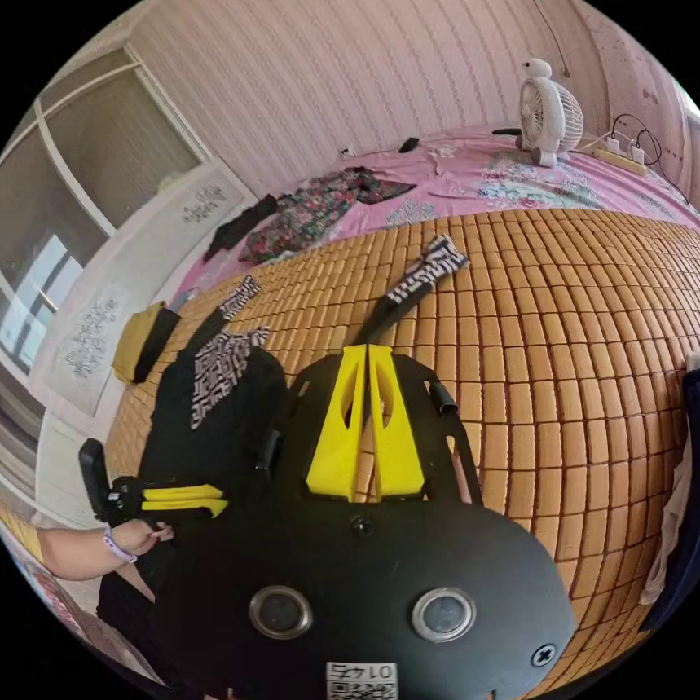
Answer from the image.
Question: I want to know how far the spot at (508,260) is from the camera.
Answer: 0.25 metres.

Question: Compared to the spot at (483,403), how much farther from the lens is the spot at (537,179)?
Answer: 0.13 metres.

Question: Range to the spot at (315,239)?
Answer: 0.54 metres.

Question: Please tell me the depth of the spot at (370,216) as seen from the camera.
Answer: 0.49 metres.

